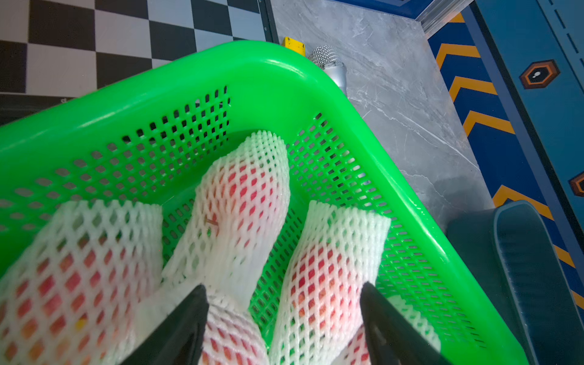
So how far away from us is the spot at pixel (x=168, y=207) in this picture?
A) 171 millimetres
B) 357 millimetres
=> A
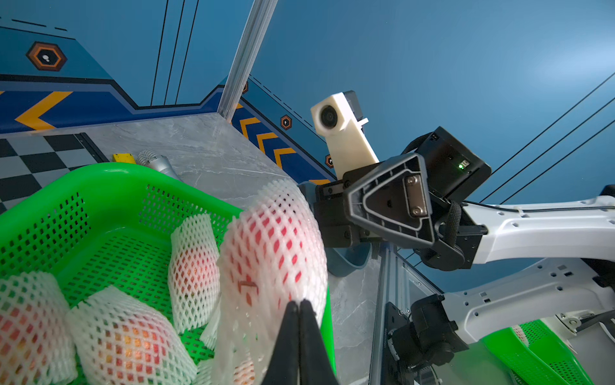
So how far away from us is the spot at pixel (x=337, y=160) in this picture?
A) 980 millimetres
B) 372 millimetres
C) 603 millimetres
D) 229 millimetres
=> D
